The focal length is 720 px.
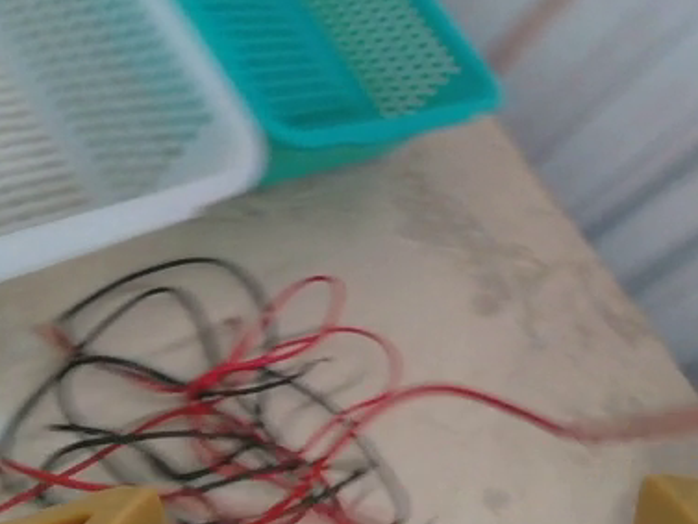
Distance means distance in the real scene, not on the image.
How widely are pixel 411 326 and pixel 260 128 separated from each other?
205mm

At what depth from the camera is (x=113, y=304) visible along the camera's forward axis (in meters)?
0.406

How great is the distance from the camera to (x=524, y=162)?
75.1 centimetres

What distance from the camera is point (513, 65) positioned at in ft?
2.659

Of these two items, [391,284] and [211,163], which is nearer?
[211,163]

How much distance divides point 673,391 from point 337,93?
0.420 m

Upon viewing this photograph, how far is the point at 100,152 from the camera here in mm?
414

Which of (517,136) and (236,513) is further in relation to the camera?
(517,136)

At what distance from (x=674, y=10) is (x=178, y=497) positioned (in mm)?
631

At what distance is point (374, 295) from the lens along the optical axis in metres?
0.522

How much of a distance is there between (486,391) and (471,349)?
0.035m

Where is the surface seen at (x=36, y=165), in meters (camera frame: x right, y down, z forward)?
(-0.178, -0.055, 0.418)

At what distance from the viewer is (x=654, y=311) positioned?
0.775m

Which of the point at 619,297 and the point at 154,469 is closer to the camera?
the point at 154,469

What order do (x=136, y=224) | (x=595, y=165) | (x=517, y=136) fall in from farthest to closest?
(x=517, y=136) > (x=595, y=165) > (x=136, y=224)

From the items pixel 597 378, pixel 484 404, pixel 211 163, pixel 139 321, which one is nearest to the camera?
pixel 211 163

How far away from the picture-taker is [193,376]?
0.410 m

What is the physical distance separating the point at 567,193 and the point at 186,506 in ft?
1.917

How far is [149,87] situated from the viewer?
0.390 m

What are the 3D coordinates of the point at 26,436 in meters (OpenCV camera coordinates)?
(-0.151, 0.081, 0.346)

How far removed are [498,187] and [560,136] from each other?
15.3cm

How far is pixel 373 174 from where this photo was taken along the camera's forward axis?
1.956ft

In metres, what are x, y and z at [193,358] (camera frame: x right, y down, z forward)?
(-0.088, 0.054, 0.415)
